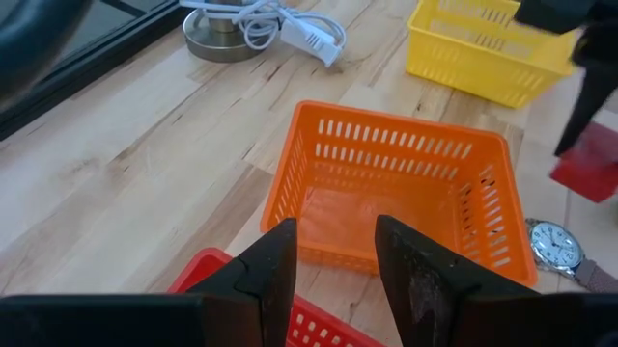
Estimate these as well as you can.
Looking through the wrist camera, do I go up or down to face the watch head-on?

Down.

Measure the sideways offset of the watch from the jaws. (in centimeters)

17.4 centimeters to the right.

The brown strap: lateral and vertical shift needed to align the TCP, in centimeters?

19.6 centimeters to the right, 9.2 centimeters down.

how far is the orange basket at column 372, row 164 off the gripper centerline, left or right, in centimeters?

3.9 centimeters to the right.

